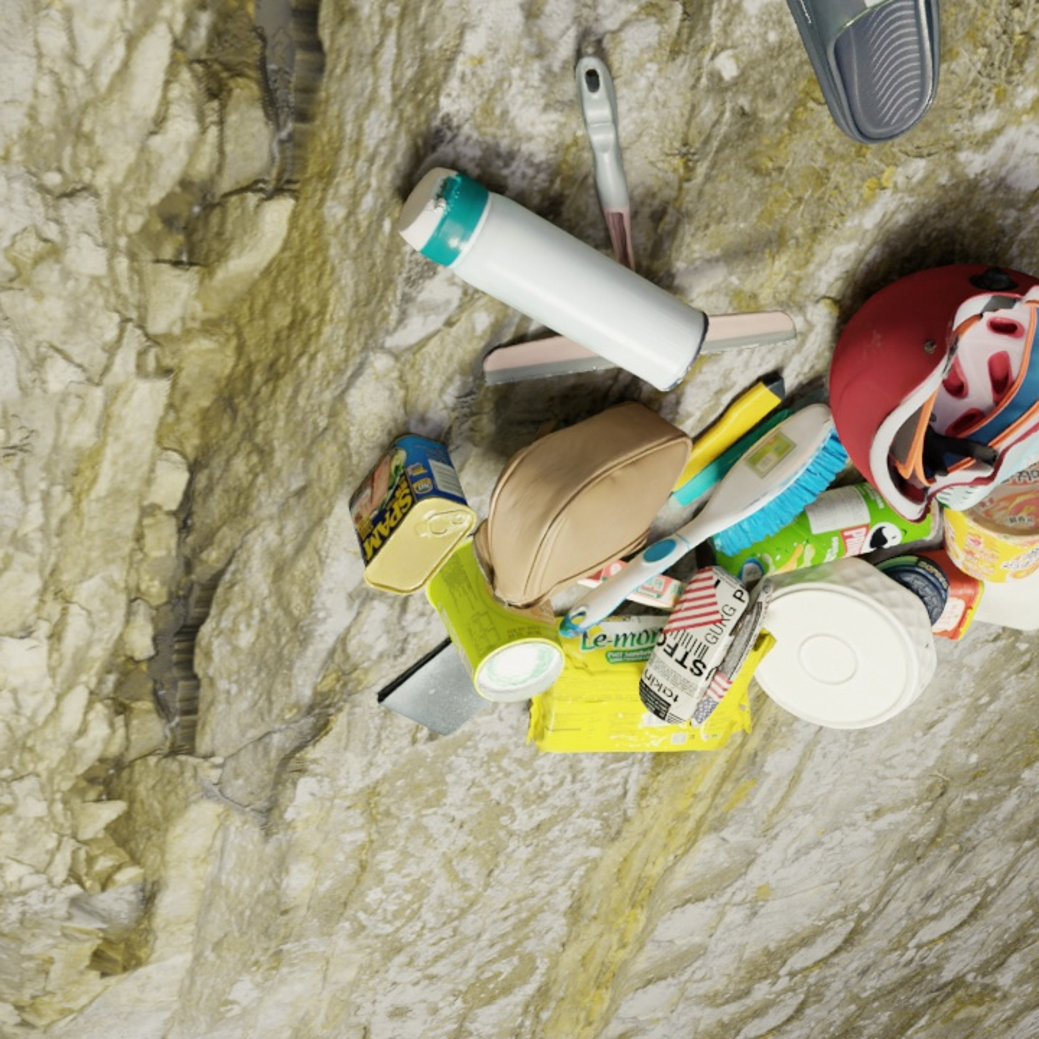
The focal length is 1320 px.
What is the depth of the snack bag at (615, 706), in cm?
132.4
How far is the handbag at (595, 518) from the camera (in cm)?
108.1
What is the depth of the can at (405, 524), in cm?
106.1
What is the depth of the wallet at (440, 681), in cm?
128.1
